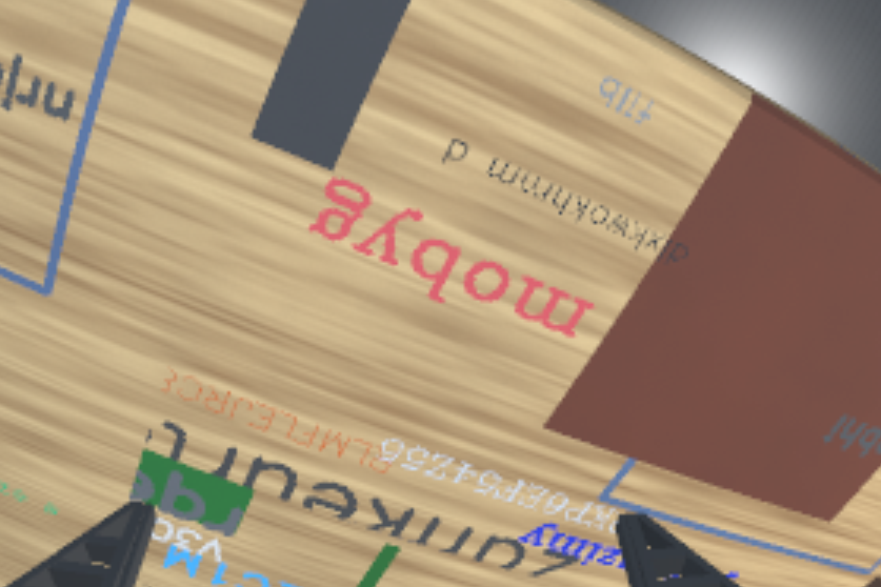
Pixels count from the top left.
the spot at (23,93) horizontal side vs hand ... Left
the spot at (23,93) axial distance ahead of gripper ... 2 inches
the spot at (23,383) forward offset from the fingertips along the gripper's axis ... 2 inches
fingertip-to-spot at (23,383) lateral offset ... 4 inches left
